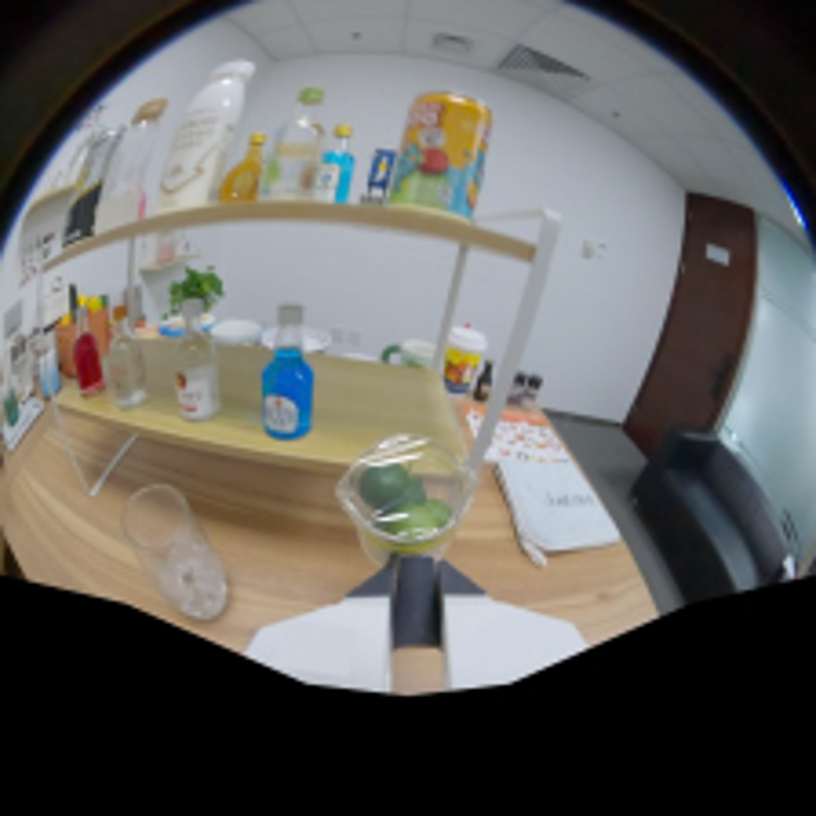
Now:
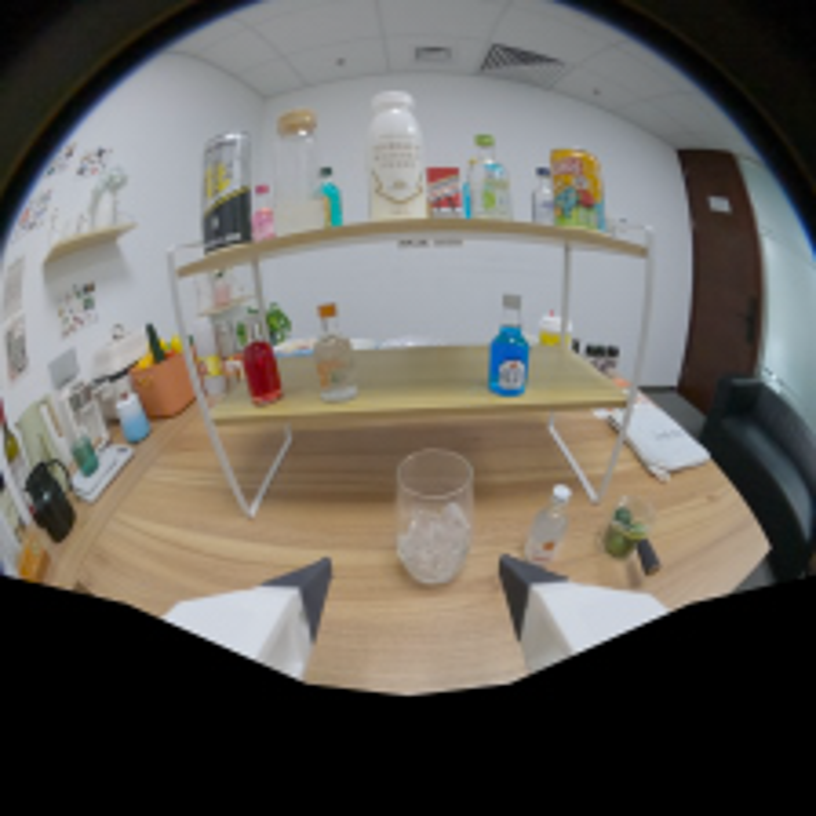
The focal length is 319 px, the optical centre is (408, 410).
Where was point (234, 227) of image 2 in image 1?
[81, 223]
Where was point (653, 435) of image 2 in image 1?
[546, 498]
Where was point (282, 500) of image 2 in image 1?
[118, 486]
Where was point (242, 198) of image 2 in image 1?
[94, 194]
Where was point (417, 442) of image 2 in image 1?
hidden
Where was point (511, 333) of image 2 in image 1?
[287, 358]
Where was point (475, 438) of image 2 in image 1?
hidden
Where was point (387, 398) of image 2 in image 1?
[162, 413]
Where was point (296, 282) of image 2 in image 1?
[246, 247]
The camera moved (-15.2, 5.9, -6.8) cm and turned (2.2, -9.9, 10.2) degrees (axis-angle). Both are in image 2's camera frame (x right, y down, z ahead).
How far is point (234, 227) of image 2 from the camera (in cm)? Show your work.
Same point in image 1: (81, 223)
Lens distortion: too large to triangulate
Depth ≈ 23.2 cm
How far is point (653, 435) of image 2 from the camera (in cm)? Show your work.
Same point in image 1: (546, 498)
Lens distortion: too large to triangulate
Depth ≈ 45.9 cm
